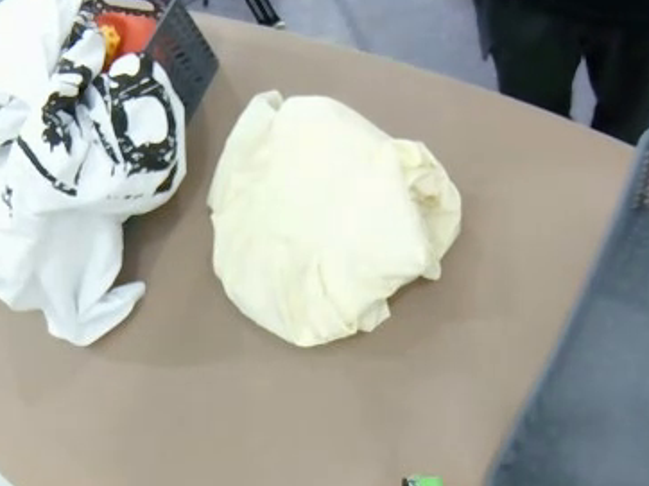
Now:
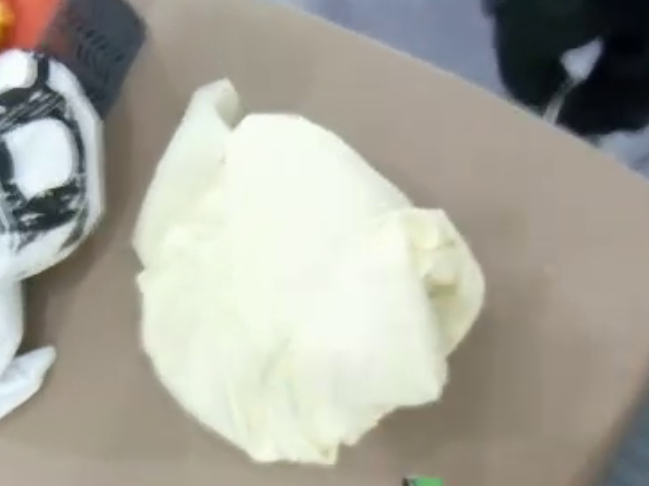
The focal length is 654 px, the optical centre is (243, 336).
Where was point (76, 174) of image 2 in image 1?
[169, 138]
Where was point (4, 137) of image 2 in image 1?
[122, 103]
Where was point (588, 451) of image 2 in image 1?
[559, 324]
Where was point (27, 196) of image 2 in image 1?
[136, 144]
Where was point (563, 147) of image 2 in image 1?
[517, 112]
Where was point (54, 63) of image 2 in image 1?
[157, 64]
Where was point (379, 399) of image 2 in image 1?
[383, 272]
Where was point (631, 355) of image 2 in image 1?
[584, 250]
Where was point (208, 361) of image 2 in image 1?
[261, 266]
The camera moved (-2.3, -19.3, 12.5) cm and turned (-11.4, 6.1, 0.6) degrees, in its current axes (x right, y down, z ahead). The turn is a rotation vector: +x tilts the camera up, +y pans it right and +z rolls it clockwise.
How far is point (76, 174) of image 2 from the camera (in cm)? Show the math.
Same point in image 1: (169, 138)
Lens distortion: too large to triangulate
Estimated depth ~ 41.2 cm
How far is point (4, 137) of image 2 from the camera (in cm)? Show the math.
Same point in image 1: (122, 103)
Lens distortion: too large to triangulate
Estimated depth ~ 36.9 cm
